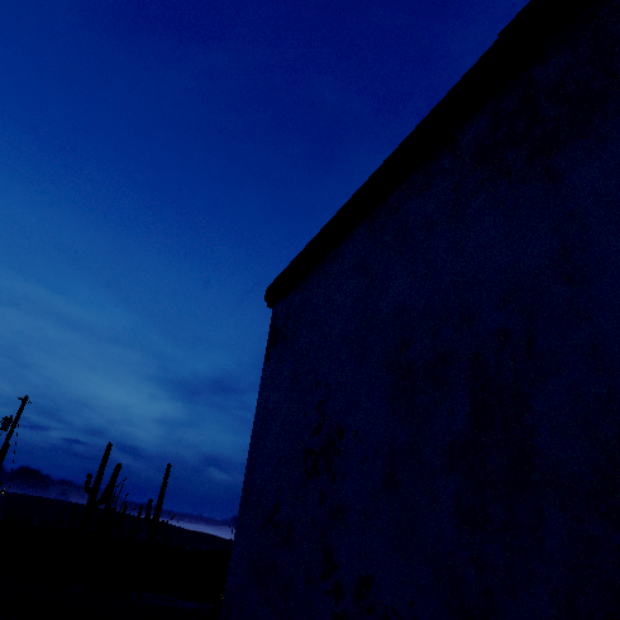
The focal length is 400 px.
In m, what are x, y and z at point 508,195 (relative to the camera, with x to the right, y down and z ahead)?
(0.93, -0.53, 2.03)

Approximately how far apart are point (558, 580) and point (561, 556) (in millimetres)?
69

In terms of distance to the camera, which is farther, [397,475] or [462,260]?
[462,260]

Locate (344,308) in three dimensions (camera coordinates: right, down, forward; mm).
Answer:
(255, -5, 3042)

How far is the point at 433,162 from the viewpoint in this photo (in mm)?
2717

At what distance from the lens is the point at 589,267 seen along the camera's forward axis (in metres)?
1.54

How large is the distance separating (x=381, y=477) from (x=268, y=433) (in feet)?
5.17

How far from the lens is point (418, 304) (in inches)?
90.9

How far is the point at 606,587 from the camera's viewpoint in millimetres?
1123

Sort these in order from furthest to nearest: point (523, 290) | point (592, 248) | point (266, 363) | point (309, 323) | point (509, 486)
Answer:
point (266, 363)
point (309, 323)
point (523, 290)
point (592, 248)
point (509, 486)

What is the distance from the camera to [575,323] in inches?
59.2

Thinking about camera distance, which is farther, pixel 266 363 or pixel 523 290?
pixel 266 363

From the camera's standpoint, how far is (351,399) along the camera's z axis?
2.53m

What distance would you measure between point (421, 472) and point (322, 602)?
963 millimetres

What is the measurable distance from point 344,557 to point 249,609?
45.8 inches

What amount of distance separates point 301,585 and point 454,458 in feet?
4.29

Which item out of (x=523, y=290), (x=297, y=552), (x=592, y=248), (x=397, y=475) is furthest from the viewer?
(x=297, y=552)

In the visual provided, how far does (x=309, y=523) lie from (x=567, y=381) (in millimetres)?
1703

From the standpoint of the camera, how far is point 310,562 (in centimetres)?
227

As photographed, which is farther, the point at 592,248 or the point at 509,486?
the point at 592,248

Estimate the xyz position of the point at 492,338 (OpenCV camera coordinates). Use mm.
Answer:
(777, 128, 1783)

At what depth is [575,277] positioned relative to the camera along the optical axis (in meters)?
1.57

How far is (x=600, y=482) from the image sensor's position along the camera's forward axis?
1.24m
